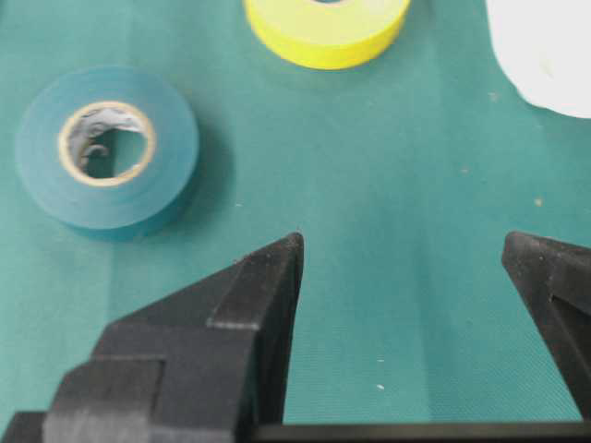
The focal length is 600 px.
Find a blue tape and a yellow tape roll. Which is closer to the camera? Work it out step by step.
Blue tape: at (127, 209), depth ~ 23.0 cm
Yellow tape roll: at (317, 34), depth ~ 25.4 cm
Compare the depths: 23.0 < 25.4
Closer: blue tape
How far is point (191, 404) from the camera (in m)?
0.072
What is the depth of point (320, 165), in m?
0.257
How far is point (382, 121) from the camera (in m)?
0.264
